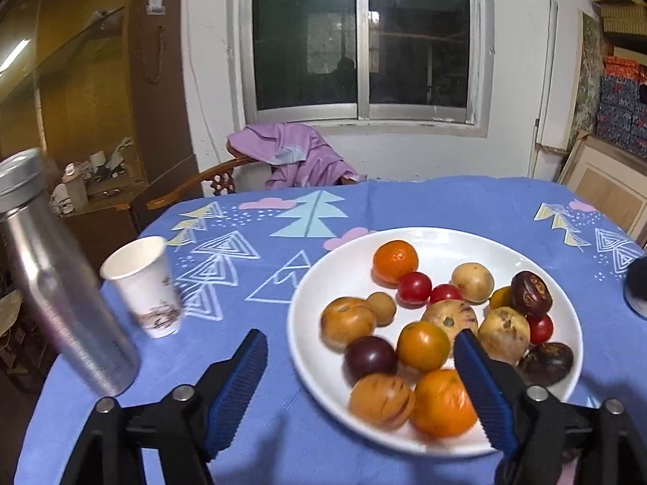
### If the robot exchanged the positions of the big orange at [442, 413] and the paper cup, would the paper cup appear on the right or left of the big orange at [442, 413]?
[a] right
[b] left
[a] right

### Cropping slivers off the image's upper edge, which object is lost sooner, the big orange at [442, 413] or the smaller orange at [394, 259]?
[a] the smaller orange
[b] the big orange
[a] the smaller orange

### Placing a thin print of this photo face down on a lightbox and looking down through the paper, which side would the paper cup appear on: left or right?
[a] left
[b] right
[b] right

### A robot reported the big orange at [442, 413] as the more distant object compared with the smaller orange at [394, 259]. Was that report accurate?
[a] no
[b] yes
[a] no

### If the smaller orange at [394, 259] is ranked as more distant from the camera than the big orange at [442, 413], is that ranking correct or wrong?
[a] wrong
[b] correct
[b] correct

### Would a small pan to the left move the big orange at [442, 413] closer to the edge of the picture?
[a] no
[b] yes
[b] yes

